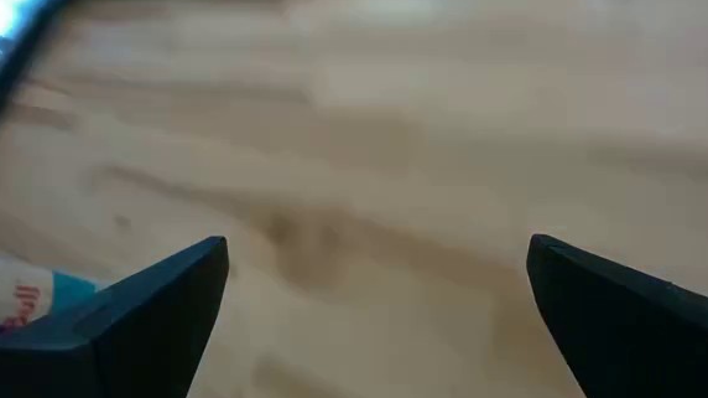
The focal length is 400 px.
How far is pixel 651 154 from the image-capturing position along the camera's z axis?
21.2 cm

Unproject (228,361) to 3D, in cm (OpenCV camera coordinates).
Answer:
(-8.2, 10.6, 26.3)

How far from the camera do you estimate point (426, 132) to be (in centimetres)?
27.2

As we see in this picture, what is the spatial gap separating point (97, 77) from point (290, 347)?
45.8 cm

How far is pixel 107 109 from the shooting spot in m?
0.460

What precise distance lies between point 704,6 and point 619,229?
0.143 m

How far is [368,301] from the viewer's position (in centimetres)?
24.2

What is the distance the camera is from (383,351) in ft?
0.748

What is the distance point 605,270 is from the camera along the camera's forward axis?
8.3cm

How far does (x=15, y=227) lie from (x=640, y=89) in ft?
1.910

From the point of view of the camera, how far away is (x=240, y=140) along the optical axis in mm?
343

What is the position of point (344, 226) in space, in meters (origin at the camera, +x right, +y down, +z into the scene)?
(-0.006, 0.018, 0.269)

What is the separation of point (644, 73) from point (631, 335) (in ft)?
0.704

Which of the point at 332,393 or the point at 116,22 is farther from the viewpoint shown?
the point at 116,22

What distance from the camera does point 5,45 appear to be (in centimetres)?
60.3

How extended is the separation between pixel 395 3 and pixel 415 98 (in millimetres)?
103

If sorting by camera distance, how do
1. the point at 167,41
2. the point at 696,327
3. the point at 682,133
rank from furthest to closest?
the point at 167,41
the point at 682,133
the point at 696,327

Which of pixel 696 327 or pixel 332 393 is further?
pixel 332 393

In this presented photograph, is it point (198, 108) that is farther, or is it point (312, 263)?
point (198, 108)

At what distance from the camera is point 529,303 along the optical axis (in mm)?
208

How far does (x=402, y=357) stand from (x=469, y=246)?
0.235ft

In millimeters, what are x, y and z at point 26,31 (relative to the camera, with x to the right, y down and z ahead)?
(-521, -266, 623)

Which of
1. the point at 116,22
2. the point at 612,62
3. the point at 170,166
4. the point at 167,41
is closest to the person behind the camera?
the point at 612,62
